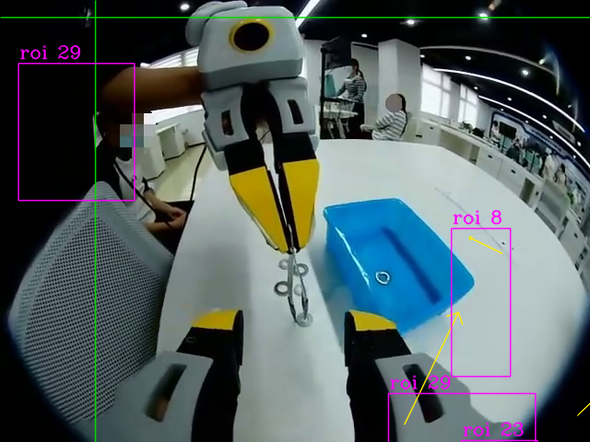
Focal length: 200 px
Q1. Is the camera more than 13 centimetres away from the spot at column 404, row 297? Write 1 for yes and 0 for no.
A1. 1

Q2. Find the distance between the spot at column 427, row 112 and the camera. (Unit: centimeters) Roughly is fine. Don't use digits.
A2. Three hundred thirty-eight centimetres.

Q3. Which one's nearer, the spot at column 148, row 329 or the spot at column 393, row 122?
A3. The spot at column 148, row 329.

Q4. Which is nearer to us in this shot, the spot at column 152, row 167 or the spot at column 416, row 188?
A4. The spot at column 416, row 188.

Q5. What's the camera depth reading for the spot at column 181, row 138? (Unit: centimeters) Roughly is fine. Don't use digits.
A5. Three hundred twenty-six centimetres.

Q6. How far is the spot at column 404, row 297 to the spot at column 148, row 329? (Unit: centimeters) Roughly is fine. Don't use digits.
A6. Thirty-one centimetres.

